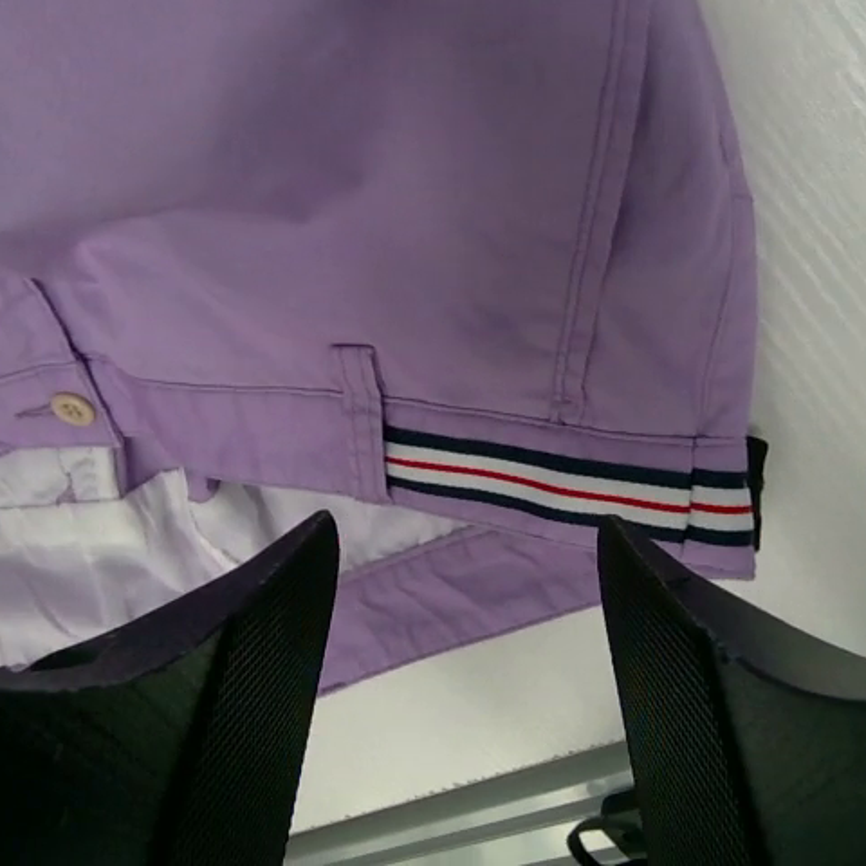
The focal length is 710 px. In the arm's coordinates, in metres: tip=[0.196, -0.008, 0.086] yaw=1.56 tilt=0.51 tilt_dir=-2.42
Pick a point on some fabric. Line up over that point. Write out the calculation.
Fabric: at (235, 251)
Spot straight below the gripper: (526, 423)
Error right in the image ~ -0.085 m
Error up in the image ~ 0.037 m
Image right, in the arm's axes = (cos(yaw), sin(yaw)) = (cos(1.56), sin(1.56)) = (0.011, 1.000)
Image up, in the arm's axes = (-sin(yaw), cos(yaw)) = (-1.000, 0.011)
Move = error right * image right + error up * image up = -0.085 * (0.011, 1.000) + 0.037 * (-1.000, 0.011) = (-0.038, -0.085) m
Goal = tip + move = (0.196, -0.008) + (-0.038, -0.085) = (0.158, -0.093) m
Length of the move = sqrt((-0.038)**2 + (-0.085)**2) = 0.093 m
Lined up before moving (within 0.02 m)? 0.093 >= 0.02, so no
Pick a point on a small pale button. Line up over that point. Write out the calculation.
Small pale button: at (71, 406)
Spot straight below the gripper: (526, 423)
Error right in the image ~ -0.166 m
Error up in the image ~ -0.025 m (measured parallel to the ground, though from here the point appears above the landing spot)
Image right, in the arm's axes = (cos(yaw), sin(yaw)) = (cos(1.56), sin(1.56)) = (0.011, 1.000)
Image up, in the arm's axes = (-sin(yaw), cos(yaw)) = (-1.000, 0.011)
Move = error right * image right + error up * image up = -0.166 * (0.011, 1.000) + (-0.025) * (-1.000, 0.011) = (0.023, -0.166) m
Goal = tip + move = (0.196, -0.008) + (0.023, -0.166) = (0.219, -0.174) m
Length of the move = sqrt(0.023**2 + (-0.166)**2) = 0.168 m
Lined up before moving (within 0.02 m)? 0.168 >= 0.02, so no
